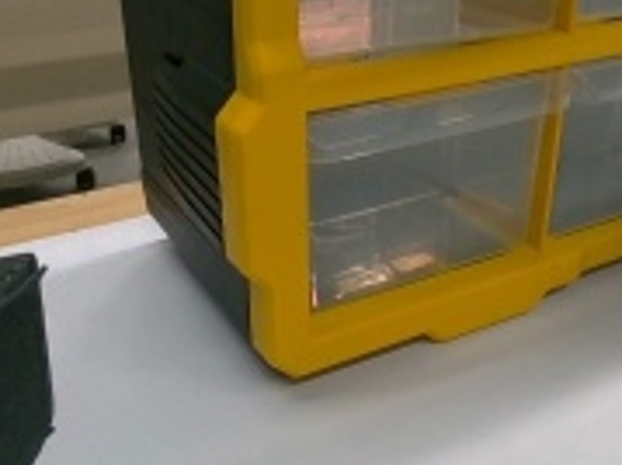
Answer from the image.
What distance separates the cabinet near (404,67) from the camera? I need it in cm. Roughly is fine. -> Roughly 26 centimetres from the viewpoint.
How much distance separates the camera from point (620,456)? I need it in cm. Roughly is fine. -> Roughly 26 centimetres from the viewpoint.
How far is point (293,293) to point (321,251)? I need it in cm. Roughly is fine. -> About 3 centimetres.
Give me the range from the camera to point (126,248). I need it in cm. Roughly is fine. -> Estimated at 39 centimetres.
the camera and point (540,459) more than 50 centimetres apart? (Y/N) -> N.
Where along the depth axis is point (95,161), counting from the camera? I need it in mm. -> Looks like 1676 millimetres.
